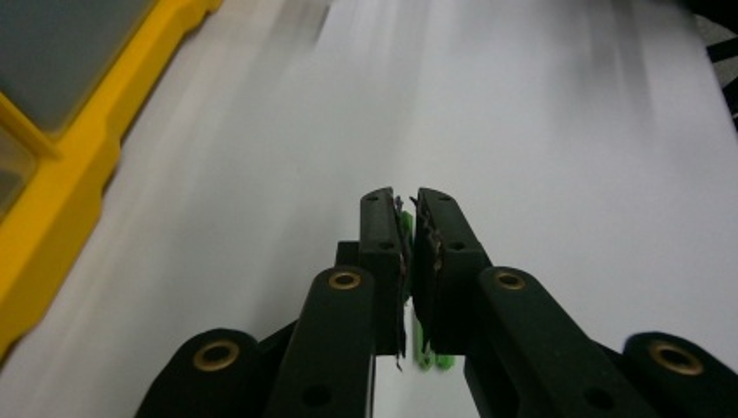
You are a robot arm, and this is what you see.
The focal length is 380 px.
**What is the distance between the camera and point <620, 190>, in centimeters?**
20.7

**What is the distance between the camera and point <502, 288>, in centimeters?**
6.9

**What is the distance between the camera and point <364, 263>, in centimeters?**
7.9

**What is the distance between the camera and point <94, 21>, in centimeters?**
15.5

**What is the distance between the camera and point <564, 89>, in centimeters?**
23.9

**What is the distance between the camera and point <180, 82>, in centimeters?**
20.0

